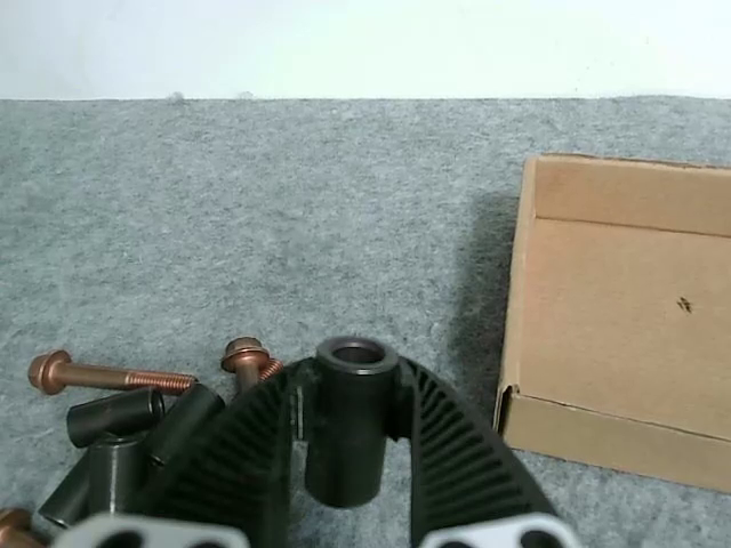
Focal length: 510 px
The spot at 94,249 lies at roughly 308 millimeters from the camera.
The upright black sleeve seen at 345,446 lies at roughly 123 millimeters from the camera.
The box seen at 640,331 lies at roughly 236 millimeters from the camera.
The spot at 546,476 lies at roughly 193 millimeters from the camera.
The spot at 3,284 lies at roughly 290 millimeters from the camera.
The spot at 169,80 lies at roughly 440 millimeters from the camera.
